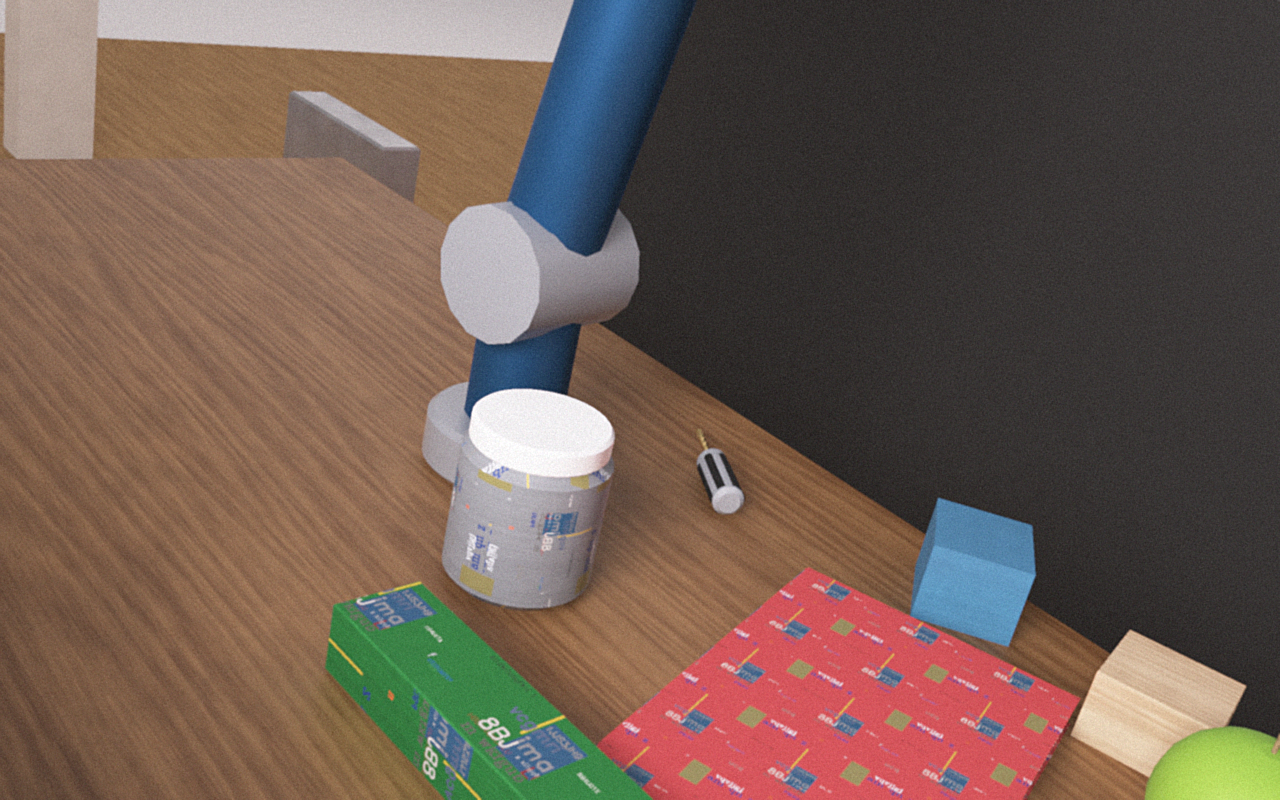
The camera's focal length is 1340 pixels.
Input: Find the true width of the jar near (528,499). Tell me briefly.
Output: To fit around the jar near (528,499), the fingers should spread 80 mm.
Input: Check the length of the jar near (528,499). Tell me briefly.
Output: The physical length of the jar near (528,499) comes to roughly 119 mm.
